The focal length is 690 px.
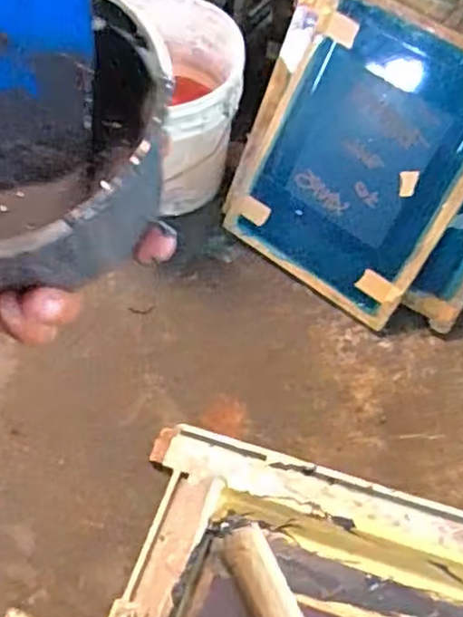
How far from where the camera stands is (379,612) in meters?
0.525

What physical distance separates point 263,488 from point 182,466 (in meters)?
0.068

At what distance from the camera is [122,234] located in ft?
0.917

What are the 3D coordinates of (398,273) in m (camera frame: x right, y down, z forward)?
(0.335, -0.071, 1.378)

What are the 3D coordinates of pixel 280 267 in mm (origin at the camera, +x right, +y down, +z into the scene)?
(107, -89, 1504)

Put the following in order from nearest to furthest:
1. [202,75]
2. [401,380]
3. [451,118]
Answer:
[451,118], [401,380], [202,75]

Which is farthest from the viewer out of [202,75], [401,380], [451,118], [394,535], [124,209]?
[202,75]

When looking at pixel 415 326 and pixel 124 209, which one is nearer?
pixel 124 209

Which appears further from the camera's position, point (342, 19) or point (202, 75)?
point (202, 75)

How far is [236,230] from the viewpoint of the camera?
1.534 metres

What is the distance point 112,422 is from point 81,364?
0.461 feet

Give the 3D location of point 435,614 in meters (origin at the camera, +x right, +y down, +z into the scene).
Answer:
(0.152, 0.228, 0.519)

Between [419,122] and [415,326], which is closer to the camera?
[419,122]

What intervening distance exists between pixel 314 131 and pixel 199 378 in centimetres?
56.4

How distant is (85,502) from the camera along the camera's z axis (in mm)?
1258

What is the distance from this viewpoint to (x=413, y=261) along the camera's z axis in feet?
4.455

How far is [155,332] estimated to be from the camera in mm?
1455

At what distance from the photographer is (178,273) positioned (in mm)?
1511

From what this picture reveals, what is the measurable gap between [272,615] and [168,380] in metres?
1.048

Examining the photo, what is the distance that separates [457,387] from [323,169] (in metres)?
0.522

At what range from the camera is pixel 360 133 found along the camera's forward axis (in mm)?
1371

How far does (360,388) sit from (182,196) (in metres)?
0.569

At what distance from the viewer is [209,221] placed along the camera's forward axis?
1.604 m
